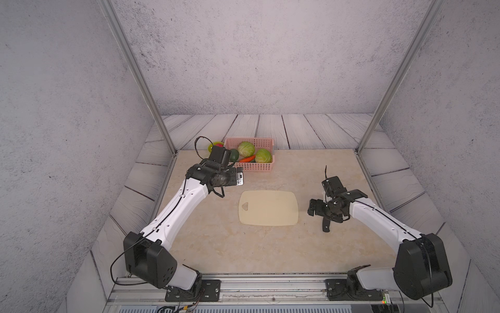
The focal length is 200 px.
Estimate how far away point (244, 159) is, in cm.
115.5
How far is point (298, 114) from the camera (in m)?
1.076
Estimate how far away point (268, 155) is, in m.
1.111
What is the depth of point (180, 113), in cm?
107.6
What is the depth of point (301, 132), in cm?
117.0
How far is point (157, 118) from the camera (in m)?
1.062
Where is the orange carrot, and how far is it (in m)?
(248, 159), 1.153 m
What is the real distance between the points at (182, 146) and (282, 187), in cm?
68.5
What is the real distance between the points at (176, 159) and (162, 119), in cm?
24.6
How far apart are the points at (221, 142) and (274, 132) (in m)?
0.326
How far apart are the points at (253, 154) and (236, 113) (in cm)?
25.9
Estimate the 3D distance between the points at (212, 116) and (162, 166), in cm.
41.0
